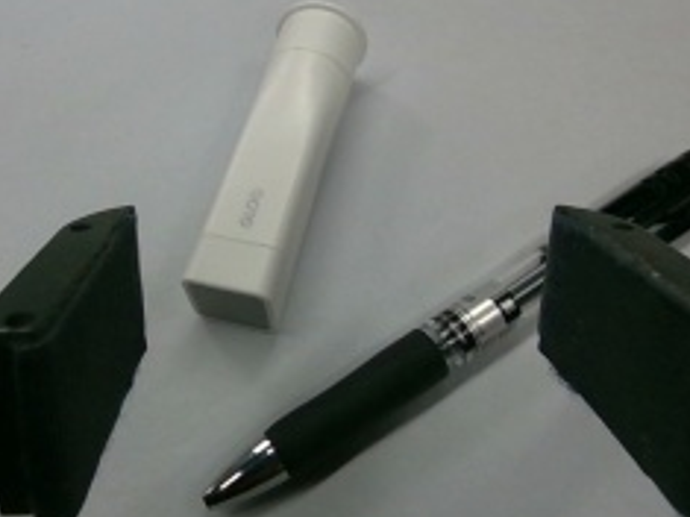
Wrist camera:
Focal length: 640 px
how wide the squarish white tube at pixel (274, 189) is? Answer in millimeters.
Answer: The squarish white tube at pixel (274, 189) is approximately 22 millimeters in width.
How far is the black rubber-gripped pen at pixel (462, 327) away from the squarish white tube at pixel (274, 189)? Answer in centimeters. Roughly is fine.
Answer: distance from the black rubber-gripped pen at pixel (462, 327) to the squarish white tube at pixel (274, 189) is roughly 5 centimeters
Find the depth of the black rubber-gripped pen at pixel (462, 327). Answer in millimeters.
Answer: Measured from the camera, the black rubber-gripped pen at pixel (462, 327) is 134 millimeters away.
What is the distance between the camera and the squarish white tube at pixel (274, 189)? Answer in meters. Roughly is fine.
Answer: In this image, the depth of the squarish white tube at pixel (274, 189) is roughly 0.15 meters.
